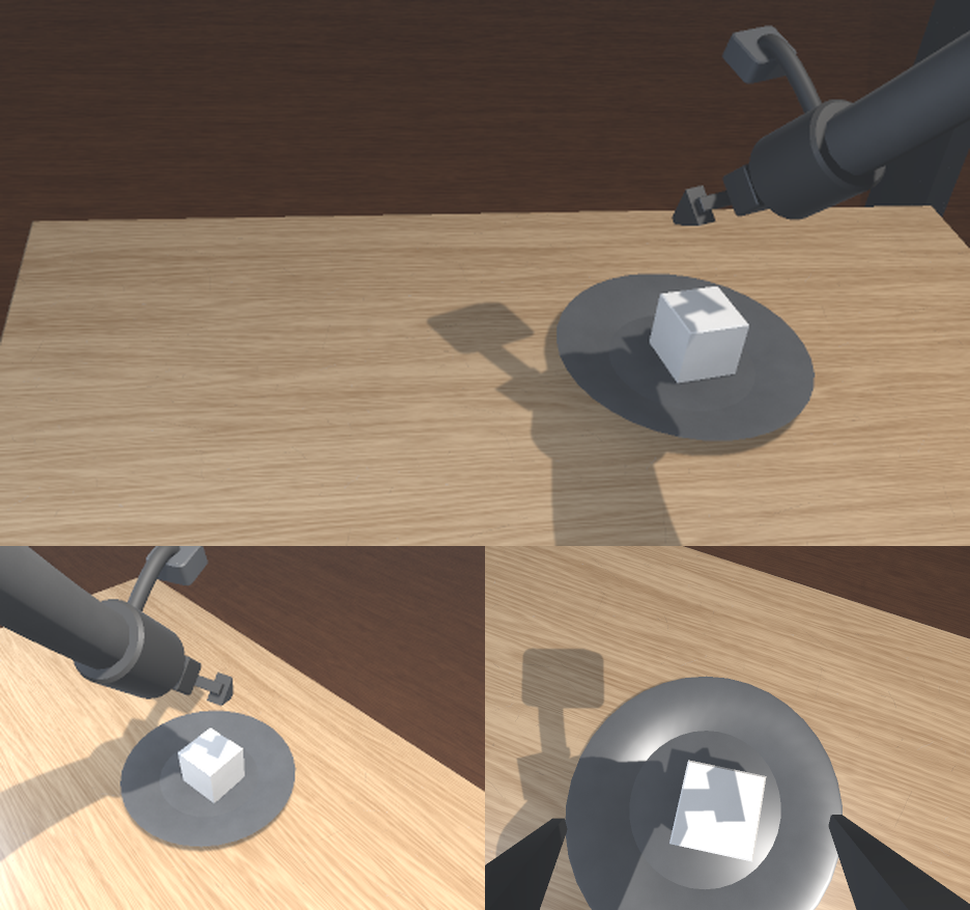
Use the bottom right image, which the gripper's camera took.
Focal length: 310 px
In this image, is the plate seen at 648,788 less than 360 mm from the tips of the fingers?
Answer:
yes
How far in front of the end effector tip, along its axis, is the block seen at 718,810?
Answer:
roughly 82 mm
The block seen at 718,810 sideways from the fingers: how far?
Answer:
12 mm to the right
